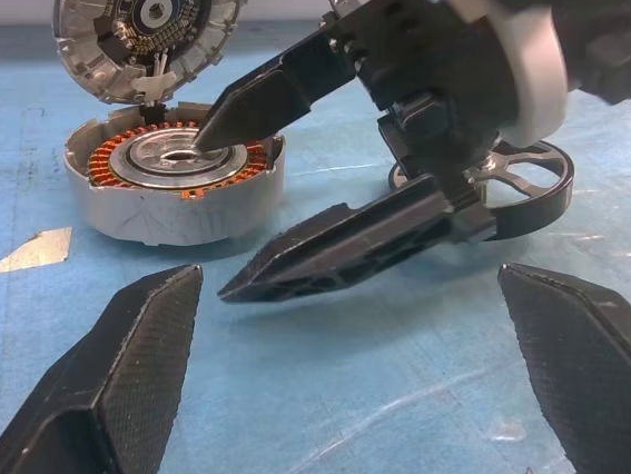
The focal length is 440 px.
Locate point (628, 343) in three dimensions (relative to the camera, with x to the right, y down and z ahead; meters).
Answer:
(0.047, 0.016, 0.066)

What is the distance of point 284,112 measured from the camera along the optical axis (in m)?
0.18

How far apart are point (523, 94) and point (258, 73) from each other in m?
0.10

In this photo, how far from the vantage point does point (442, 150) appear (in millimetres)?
131

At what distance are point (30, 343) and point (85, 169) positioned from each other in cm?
8.0

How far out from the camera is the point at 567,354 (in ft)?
0.26

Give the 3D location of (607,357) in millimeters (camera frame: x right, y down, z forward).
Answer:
(45, 19, 69)

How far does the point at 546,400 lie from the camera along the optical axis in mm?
86

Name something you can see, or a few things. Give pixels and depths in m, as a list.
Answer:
- spoked rotor (531, 180): 0.200 m
- white tape scrap (28, 252): 0.172 m
- lid (150, 18): 0.193 m
- motor housing (173, 185): 0.171 m

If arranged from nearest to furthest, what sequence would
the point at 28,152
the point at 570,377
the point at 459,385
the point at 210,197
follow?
the point at 570,377 < the point at 459,385 < the point at 210,197 < the point at 28,152

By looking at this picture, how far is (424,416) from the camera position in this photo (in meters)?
0.13

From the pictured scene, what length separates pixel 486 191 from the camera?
203mm

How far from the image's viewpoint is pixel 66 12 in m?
0.17

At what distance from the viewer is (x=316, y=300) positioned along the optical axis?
165 millimetres

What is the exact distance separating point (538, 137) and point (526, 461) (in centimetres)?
9.3

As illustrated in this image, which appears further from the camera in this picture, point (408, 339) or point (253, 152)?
point (253, 152)

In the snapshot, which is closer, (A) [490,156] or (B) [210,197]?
(B) [210,197]

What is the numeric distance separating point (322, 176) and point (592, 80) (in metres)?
0.14
